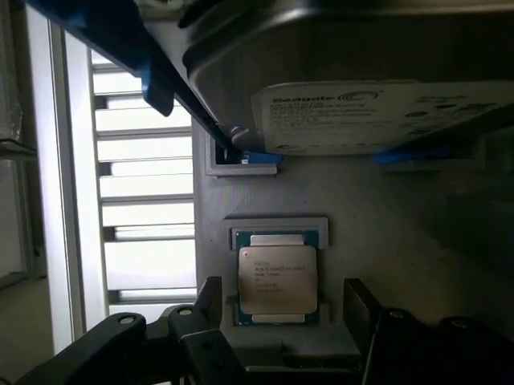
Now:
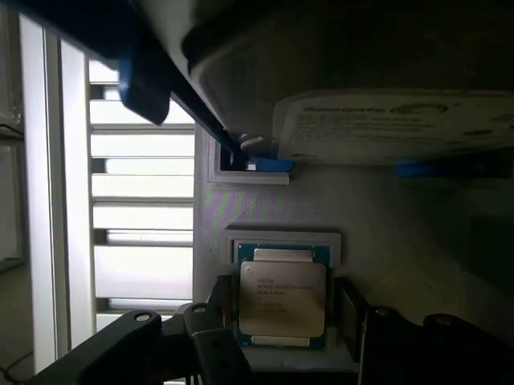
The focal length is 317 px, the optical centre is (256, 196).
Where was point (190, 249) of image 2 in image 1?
[192, 241]
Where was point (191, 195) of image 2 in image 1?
[191, 191]
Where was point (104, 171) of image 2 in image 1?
[111, 173]
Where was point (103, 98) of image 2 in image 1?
[106, 107]
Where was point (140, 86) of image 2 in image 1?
[154, 88]
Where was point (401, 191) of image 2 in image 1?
[381, 177]
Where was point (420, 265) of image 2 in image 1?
[402, 244]
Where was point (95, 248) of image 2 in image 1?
[106, 244]
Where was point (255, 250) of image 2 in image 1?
[251, 237]
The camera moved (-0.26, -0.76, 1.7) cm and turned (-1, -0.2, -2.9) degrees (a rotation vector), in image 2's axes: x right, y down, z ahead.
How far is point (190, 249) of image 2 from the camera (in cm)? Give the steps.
Match in image 1: (192, 241)
Lens distortion: small
Corrected for the turn = (192, 241) rotated by (1, 0.2, 2.9) degrees = (191, 232)
Shift in y = 232 − 249 = -17 px
Pixels from centre = 232 − 196 = 36 px
Depth = (focal length × move down − pixels from centre × move ahead) / shift = (317 × (-0.76) − 36 × 1.7) / (-17) = (-240.92 − 61.2) / (-17) = -302.12 / (-17) = 17.8 cm
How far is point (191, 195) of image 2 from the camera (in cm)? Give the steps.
Match in image 1: (191, 191)
Lens distortion: small
Corrected for the turn = (191, 191) rotated by (1, 0.2, 2.9) degrees = (193, 182)
Shift in y = 182 − 195 = -13 px
Pixels from centre = 182 − 196 = -14 px
Depth = (focal length × move down − pixels from centre × move ahead) / shift = (317 × (-0.76) − (-14) × 1.7) / (-13) = (-240.92 − (-23.8)) / (-13) = -217.12 / (-13) = 16.7 cm
